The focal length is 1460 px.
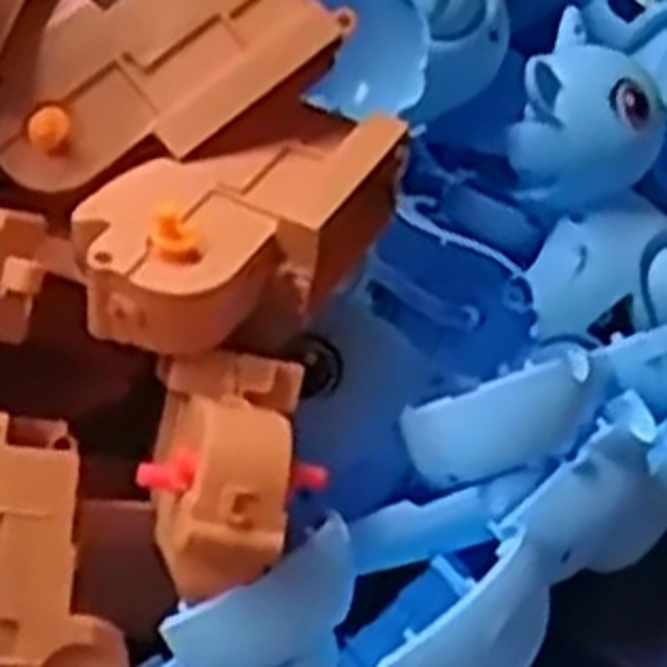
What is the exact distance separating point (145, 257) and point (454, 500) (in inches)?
4.30

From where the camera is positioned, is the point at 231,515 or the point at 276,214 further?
the point at 276,214

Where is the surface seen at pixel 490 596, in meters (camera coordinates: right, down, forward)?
(0.038, 0.064, 0.351)

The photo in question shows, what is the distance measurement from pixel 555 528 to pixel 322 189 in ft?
0.366

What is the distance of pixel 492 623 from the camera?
0.350 m

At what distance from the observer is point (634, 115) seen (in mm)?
548

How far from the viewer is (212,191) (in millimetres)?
375

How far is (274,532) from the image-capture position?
0.334 m

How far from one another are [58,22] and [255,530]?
14.8 cm

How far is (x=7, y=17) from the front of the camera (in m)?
0.384

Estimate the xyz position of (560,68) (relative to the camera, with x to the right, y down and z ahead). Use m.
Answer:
(0.084, -0.098, 0.543)

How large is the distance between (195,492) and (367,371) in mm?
107

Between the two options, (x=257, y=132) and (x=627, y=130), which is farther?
(x=627, y=130)

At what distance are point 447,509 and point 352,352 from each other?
0.058 meters

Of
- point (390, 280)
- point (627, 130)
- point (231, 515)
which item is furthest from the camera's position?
point (627, 130)

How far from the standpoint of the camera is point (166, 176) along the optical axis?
0.374m

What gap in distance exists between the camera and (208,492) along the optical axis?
0.330m

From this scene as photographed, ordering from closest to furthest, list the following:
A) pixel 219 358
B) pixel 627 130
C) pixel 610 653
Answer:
pixel 219 358 < pixel 610 653 < pixel 627 130

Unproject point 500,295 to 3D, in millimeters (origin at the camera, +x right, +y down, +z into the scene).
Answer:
(54, -12, 472)

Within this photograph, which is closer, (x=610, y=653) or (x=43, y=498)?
(x=43, y=498)

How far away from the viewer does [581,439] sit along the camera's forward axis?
39.6 cm

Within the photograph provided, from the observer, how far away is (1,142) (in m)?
0.379

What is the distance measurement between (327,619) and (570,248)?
231mm
